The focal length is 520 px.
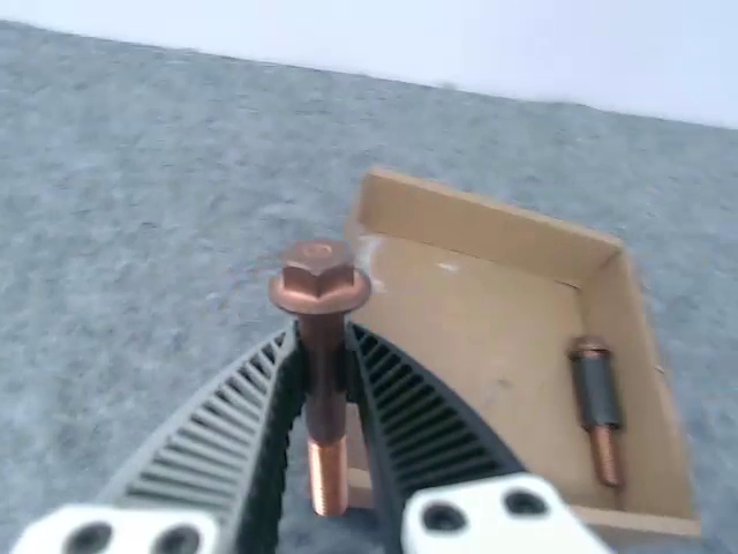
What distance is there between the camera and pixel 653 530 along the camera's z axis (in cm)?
19.9

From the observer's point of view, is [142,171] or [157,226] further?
[142,171]

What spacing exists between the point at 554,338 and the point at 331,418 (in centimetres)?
20.1

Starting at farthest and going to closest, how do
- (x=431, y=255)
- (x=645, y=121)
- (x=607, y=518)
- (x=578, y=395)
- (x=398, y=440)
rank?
1. (x=645, y=121)
2. (x=431, y=255)
3. (x=578, y=395)
4. (x=607, y=518)
5. (x=398, y=440)

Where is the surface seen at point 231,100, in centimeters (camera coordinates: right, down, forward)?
(-9.5, -12.3, 36.5)

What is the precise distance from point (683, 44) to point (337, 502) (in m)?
0.470

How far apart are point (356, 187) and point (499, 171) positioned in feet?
0.405

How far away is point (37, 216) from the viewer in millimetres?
271

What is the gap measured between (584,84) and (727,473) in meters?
0.325

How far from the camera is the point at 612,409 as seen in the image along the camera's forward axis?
0.841 feet

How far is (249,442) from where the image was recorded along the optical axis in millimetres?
90

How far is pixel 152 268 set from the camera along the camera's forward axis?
0.848 ft

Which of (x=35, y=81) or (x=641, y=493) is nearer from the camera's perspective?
(x=641, y=493)

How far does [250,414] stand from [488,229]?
224 millimetres

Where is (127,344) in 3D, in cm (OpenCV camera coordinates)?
(-10.3, 2.9, 22.4)

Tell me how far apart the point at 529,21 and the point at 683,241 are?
0.201 m

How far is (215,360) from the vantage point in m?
0.230

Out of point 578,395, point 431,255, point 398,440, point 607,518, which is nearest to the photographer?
point 398,440

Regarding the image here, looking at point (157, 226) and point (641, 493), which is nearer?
point (641, 493)

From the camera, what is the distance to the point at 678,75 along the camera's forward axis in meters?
0.454

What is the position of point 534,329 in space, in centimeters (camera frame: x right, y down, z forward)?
(9.4, 2.9, 29.1)

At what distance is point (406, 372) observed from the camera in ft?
0.356

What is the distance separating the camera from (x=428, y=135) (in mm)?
391
